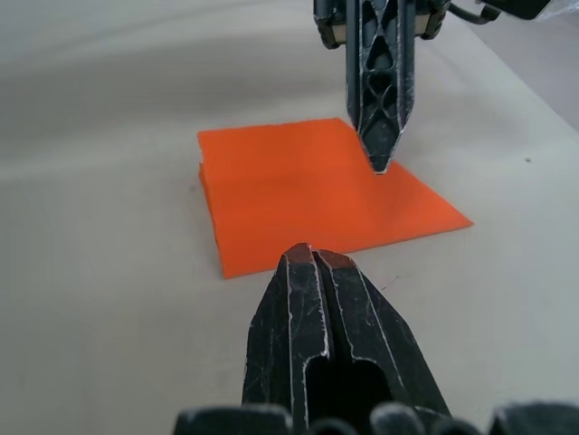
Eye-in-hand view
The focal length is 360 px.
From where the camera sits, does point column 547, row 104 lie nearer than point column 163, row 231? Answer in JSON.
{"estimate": false}
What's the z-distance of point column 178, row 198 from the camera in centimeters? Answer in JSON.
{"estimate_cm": 18.0}
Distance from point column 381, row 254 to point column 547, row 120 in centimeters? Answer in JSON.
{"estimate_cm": 17.7}
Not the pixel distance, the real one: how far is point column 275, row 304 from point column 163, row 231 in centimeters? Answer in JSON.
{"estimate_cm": 11.7}
